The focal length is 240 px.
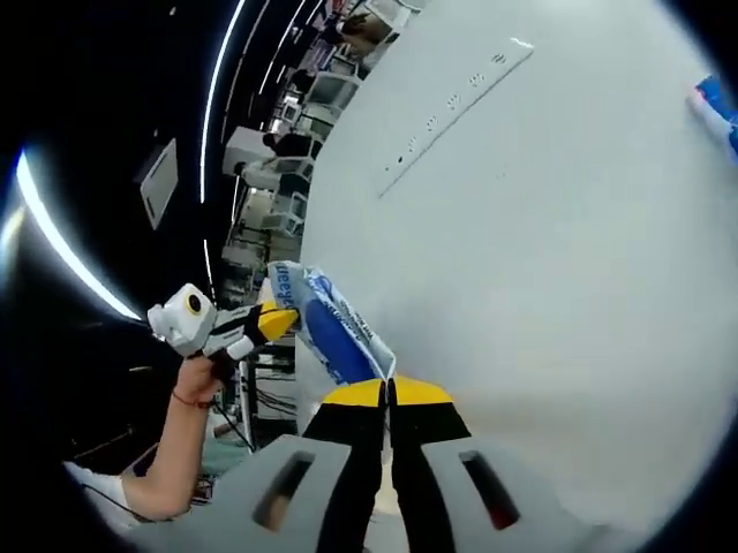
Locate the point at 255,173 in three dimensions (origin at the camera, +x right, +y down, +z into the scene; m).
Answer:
(-1.846, -1.376, 3.013)

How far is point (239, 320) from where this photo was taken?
25.8 centimetres

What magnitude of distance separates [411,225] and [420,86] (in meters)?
0.260

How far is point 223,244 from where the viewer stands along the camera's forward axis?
15.284 ft

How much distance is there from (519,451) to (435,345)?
123 millimetres

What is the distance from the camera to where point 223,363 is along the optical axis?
23.7 centimetres

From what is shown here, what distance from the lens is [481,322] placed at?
0.174m

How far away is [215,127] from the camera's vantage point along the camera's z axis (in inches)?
139.34

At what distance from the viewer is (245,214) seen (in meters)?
4.615

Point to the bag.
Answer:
(333,322)

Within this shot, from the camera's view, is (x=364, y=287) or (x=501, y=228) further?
(x=364, y=287)

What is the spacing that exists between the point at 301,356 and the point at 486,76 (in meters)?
0.657

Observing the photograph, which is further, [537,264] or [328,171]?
[328,171]

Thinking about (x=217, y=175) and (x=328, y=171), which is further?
(x=217, y=175)

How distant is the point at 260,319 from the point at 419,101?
0.383m

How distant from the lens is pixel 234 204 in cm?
453.1

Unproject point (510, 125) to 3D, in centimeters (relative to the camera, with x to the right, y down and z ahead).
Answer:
(11.7, -13.0, 17.1)

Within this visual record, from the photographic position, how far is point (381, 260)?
322 millimetres
